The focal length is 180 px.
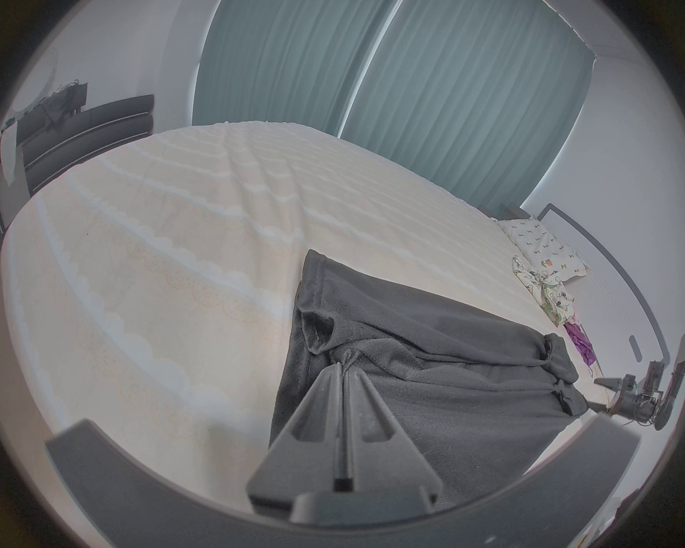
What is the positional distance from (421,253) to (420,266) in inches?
1.61

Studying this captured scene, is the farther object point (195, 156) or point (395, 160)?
point (395, 160)

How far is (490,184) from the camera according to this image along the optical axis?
1286mm

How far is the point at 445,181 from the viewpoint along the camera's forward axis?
1367mm

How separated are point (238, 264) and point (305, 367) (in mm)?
100

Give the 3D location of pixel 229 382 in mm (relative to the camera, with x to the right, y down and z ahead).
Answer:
(-63, 61, 85)

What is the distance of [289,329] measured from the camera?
0.399 ft

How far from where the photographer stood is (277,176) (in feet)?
0.926

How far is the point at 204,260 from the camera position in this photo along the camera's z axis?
5.16 inches

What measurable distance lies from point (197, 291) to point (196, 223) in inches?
3.38

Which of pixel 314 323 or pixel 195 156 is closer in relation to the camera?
pixel 314 323

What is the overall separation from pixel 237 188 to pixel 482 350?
1.140 feet

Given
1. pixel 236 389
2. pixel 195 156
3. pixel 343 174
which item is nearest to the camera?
pixel 236 389

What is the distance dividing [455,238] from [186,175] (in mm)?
554

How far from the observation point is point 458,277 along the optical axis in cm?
27.4

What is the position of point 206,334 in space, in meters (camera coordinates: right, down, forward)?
(-0.085, 0.038, 0.097)

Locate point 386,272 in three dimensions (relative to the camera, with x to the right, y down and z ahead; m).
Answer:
(0.052, -0.002, 0.209)

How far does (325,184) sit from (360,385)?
1.116 feet

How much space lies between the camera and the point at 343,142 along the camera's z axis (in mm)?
926

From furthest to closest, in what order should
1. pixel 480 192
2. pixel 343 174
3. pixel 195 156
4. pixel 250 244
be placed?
pixel 480 192, pixel 343 174, pixel 195 156, pixel 250 244

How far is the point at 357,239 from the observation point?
23.4 centimetres

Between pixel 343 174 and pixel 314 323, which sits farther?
pixel 343 174

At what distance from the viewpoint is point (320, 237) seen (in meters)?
0.209
